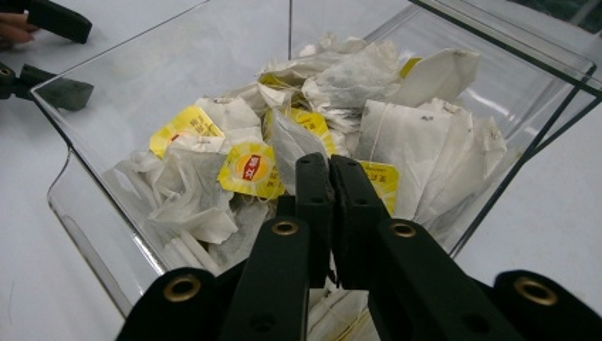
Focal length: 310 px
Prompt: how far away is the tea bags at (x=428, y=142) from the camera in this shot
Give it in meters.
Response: around 0.139 m

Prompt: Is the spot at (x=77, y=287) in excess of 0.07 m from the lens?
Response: yes

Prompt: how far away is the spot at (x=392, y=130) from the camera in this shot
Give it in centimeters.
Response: around 14.4 cm

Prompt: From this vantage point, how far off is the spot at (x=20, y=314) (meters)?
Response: around 0.159 m

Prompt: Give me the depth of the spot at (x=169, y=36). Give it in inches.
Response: around 11.3 in

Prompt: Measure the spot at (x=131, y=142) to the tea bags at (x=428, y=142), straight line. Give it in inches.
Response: around 7.8 in

